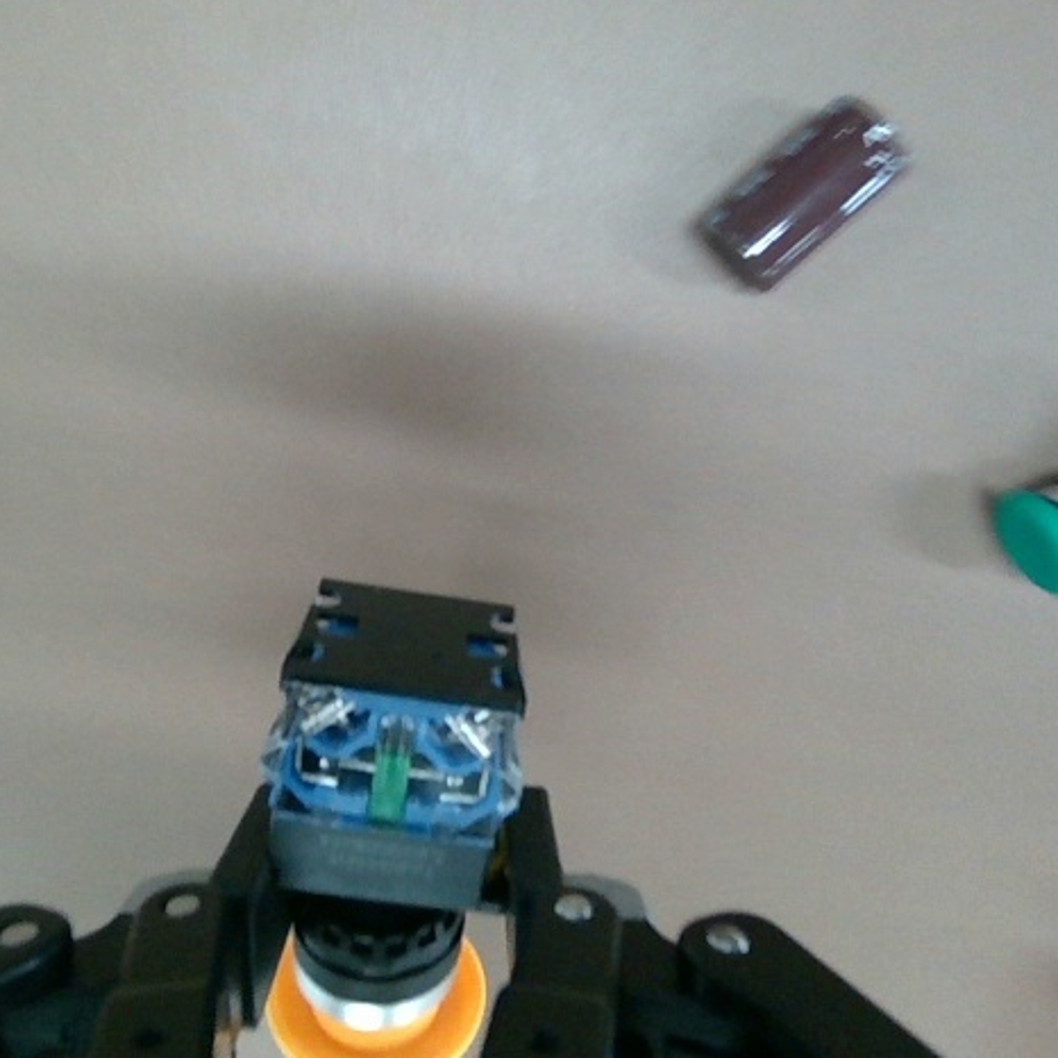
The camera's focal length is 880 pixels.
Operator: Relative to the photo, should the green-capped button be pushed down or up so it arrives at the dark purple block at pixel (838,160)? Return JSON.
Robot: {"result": "up"}
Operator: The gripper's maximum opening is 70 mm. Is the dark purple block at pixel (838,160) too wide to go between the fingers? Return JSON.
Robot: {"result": false}
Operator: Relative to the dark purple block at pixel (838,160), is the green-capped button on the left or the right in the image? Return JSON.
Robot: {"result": "right"}
